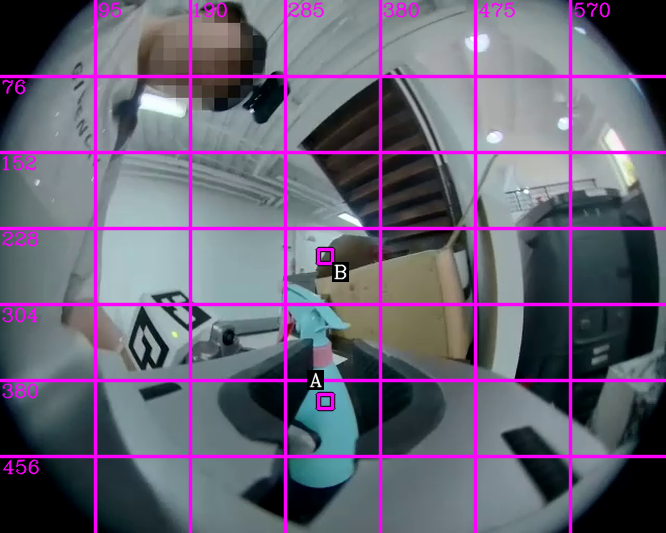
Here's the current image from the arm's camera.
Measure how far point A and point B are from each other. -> Roughly 0.560 m
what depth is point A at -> Roughly 0.112 m
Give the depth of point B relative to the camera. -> Roughly 0.650 m
